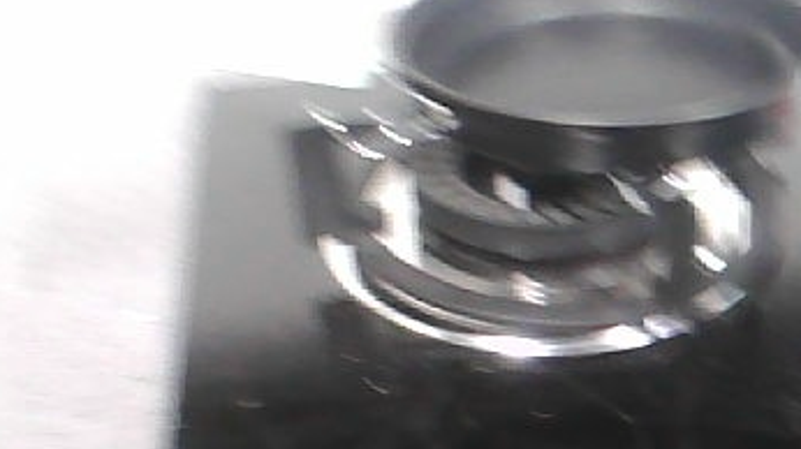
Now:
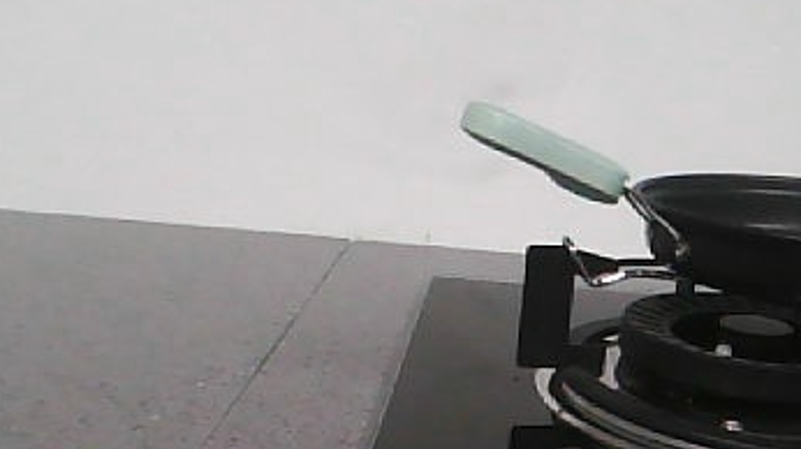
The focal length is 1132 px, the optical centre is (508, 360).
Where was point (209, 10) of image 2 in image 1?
out of view
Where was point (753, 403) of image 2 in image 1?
[549, 261]
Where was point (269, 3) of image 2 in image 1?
out of view
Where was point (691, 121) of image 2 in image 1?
out of view
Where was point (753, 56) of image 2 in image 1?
out of view
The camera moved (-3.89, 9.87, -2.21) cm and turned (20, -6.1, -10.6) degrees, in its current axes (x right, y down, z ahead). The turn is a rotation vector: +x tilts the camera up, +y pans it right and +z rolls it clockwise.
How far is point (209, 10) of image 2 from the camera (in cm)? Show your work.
In image 1: out of view, so can't triangulate
Depth by eye ~ 69.8 cm
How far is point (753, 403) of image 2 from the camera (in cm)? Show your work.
In image 1: (549, 261)
Lens distortion: small
With the camera's turn undone = (549, 261) rotated by (-20, 6.1, 10.6) degrees = (655, 684)
Parallax in y = 684 - 403 = 281 px
Pixels from centre = 684 - 360 = 324 px
Depth = (focal length * move down - pixels from centre * move ahead) / parallax = (1132 * 9.87 - 324 * (-2.21)) / 281 = (11172.84 - (-716.04)) / 281 = 11888.88 / 281 = 42.3 cm
